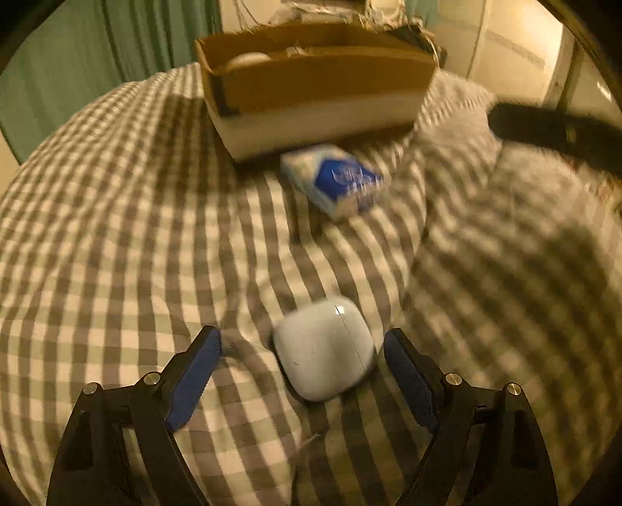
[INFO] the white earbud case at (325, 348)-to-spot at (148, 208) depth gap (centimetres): 3.7
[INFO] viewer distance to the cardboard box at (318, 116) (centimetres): 16.6
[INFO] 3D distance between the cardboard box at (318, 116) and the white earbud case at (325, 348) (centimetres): 16.9
